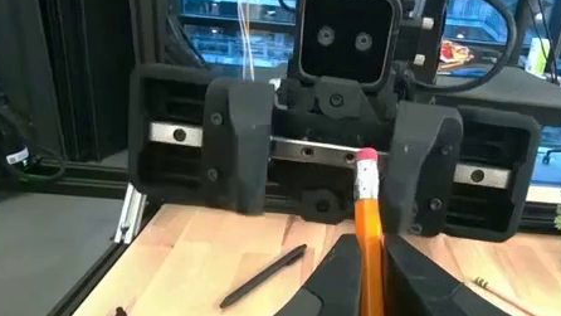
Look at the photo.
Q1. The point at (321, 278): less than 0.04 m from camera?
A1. No

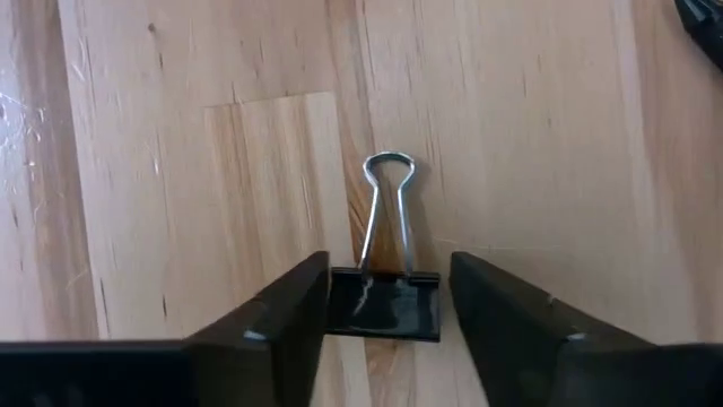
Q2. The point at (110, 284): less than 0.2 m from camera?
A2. Yes

